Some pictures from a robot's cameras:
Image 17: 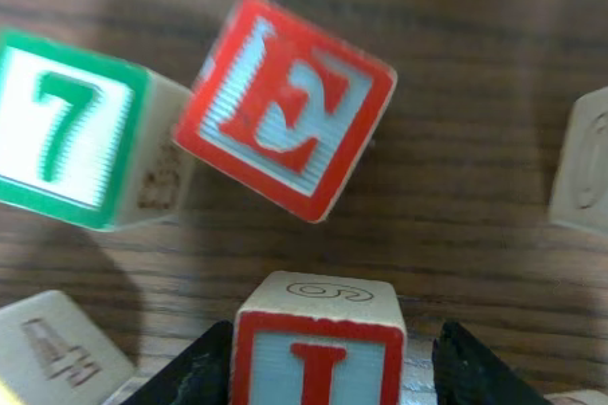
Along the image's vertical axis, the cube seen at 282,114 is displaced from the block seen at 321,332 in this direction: up.
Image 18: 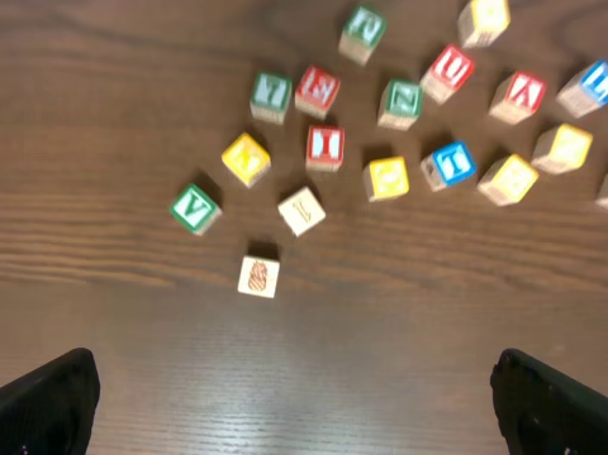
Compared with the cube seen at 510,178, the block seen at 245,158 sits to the left in the photo.
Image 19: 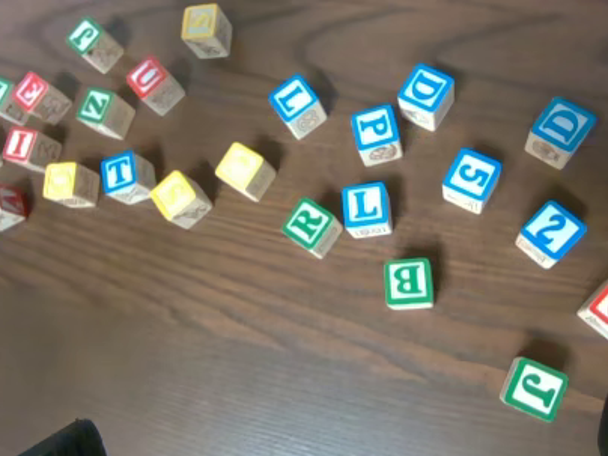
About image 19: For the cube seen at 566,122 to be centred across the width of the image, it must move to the left.
